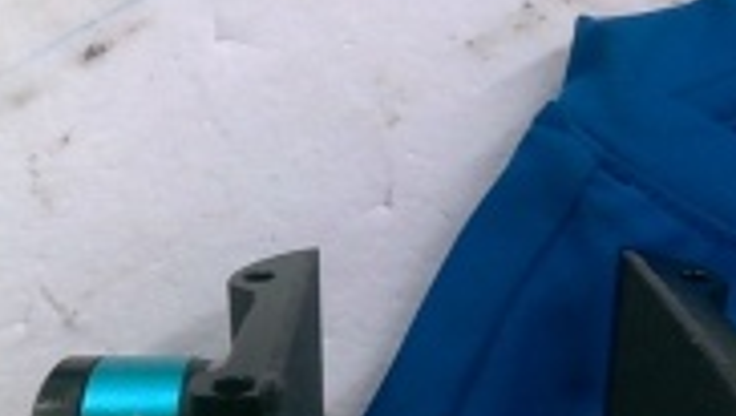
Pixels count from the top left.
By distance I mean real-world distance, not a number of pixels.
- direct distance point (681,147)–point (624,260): 24 millimeters
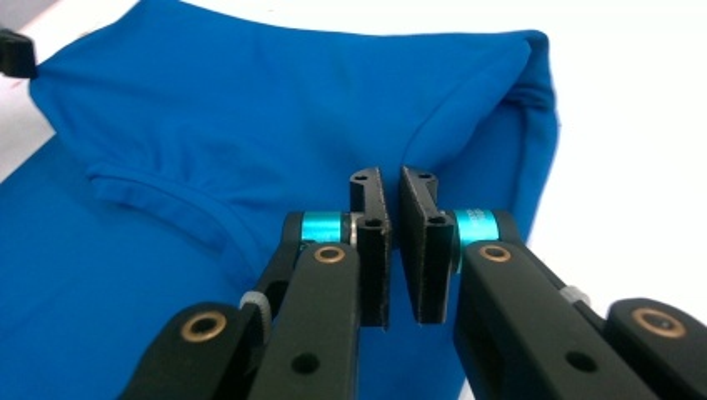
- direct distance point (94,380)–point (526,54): 244 millimeters
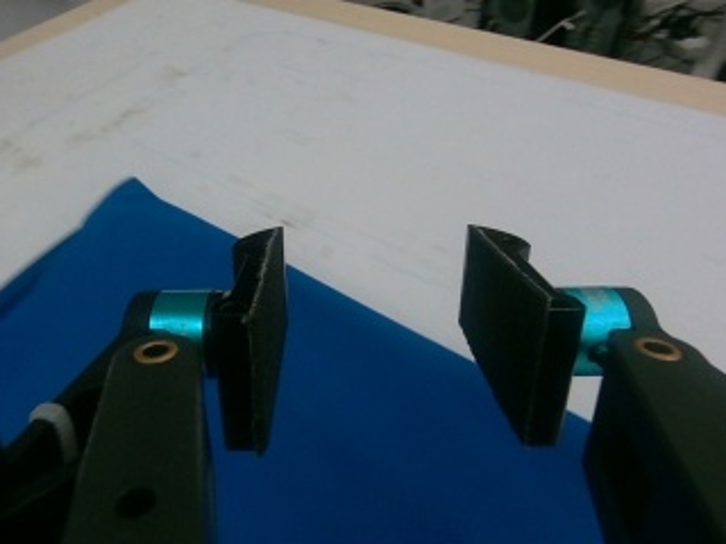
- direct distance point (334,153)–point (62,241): 165 millimeters
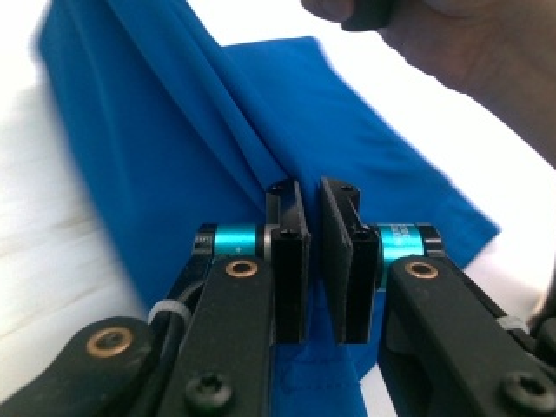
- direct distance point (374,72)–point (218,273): 340 millimeters
